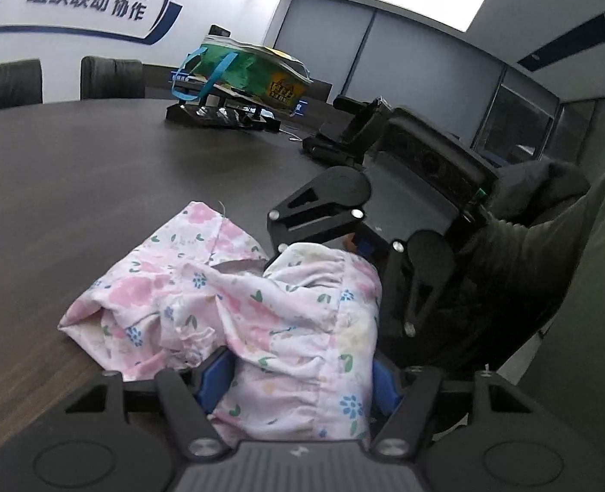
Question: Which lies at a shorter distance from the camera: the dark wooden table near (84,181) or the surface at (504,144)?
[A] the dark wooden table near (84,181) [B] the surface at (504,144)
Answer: A

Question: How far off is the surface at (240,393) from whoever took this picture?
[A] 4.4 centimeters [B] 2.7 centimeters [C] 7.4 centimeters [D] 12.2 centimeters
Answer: D

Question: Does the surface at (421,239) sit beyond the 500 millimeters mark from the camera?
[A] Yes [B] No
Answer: B

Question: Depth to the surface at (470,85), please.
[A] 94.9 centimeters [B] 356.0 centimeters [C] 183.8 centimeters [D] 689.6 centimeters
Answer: B

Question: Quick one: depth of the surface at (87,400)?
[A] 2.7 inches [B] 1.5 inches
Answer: A

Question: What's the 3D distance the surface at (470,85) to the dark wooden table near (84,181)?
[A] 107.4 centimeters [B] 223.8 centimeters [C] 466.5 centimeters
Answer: C

